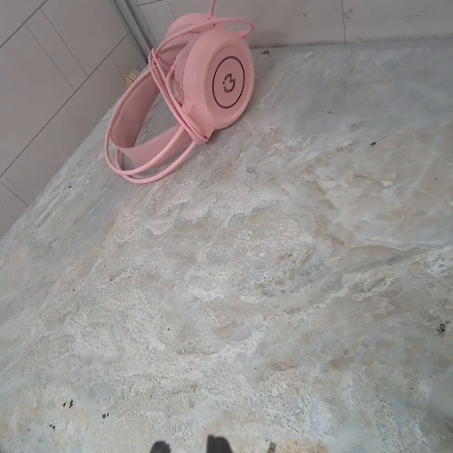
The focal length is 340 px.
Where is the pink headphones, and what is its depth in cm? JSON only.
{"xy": [202, 69], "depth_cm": 37.7}
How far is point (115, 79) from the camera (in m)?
0.691
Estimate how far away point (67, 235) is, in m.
0.492
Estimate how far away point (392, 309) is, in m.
0.249
